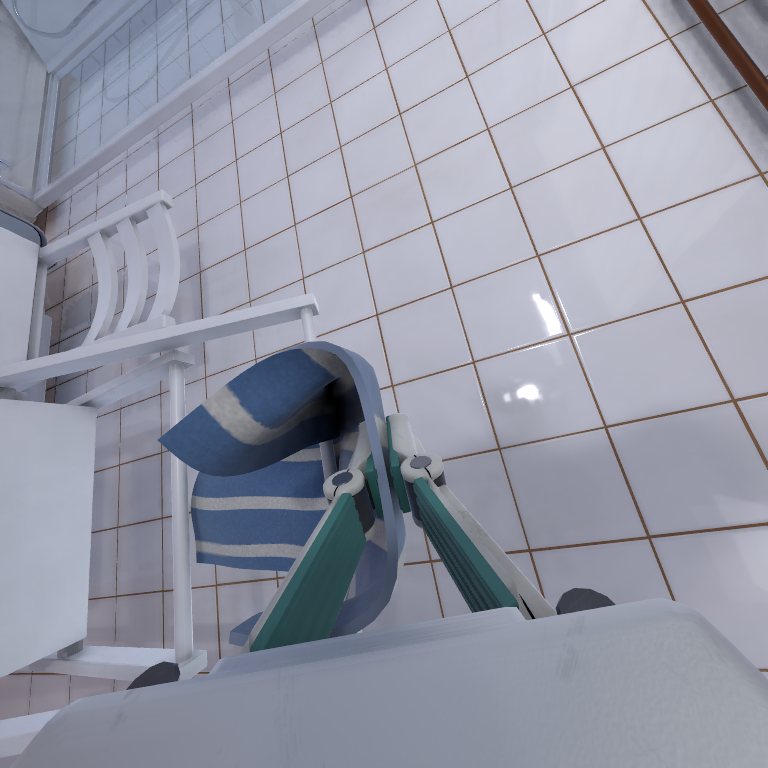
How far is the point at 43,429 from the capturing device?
429 millimetres

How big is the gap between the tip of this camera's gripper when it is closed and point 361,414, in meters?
0.079

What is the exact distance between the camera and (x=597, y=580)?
0.424 meters

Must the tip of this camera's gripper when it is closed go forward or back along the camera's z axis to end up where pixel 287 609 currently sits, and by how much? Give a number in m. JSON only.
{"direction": "back", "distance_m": 0.095}

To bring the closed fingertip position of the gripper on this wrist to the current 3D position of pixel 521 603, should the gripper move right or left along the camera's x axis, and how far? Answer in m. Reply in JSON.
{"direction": "right", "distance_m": 0.028}

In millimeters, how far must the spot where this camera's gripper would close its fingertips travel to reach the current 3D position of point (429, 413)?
386

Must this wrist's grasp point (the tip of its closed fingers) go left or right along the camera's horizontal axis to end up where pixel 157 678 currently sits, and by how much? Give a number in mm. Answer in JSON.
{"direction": "left", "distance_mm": 40}

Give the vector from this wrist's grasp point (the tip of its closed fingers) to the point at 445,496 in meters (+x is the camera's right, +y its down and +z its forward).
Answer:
(0.020, 0.005, -0.061)

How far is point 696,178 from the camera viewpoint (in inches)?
18.60

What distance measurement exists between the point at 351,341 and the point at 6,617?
587mm

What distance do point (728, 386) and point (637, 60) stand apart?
58.7 cm

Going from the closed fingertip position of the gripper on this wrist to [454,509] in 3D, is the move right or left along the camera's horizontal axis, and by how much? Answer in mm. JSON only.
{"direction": "right", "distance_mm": 20}

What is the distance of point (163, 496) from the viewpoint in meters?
0.723

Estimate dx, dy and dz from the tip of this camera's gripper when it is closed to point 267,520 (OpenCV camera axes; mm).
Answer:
(-142, 129, 195)

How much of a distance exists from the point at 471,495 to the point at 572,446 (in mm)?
172

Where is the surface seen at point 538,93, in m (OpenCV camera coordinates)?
(0.299, -0.562, 0.588)

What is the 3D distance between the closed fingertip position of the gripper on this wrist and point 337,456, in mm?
197

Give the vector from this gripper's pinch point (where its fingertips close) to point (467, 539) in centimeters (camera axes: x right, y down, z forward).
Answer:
(2.0, 0.6, -8.8)

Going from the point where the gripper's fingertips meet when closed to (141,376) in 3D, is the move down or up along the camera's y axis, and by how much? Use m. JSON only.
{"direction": "up", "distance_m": 0.046}

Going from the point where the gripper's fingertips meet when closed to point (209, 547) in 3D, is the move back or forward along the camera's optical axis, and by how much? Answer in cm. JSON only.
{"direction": "forward", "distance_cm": 22.5}
